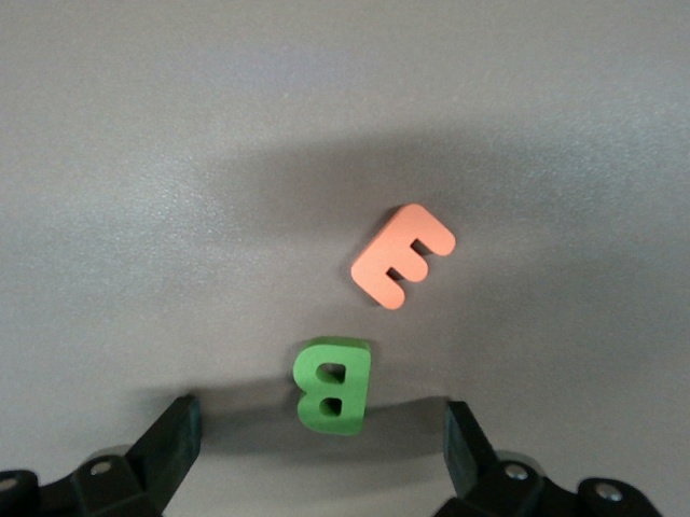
Prompt: lateral/vertical alignment correction for the green letter seen at (331, 404)
No need to be exact. Spell it out.
Response: four millimetres to the right / fourteen millimetres up

Prompt: What's the z-distance of the green letter seen at (331, 404) from the camera? No need to be exact. Spell it out.
Response: one hundred forty-eight millimetres

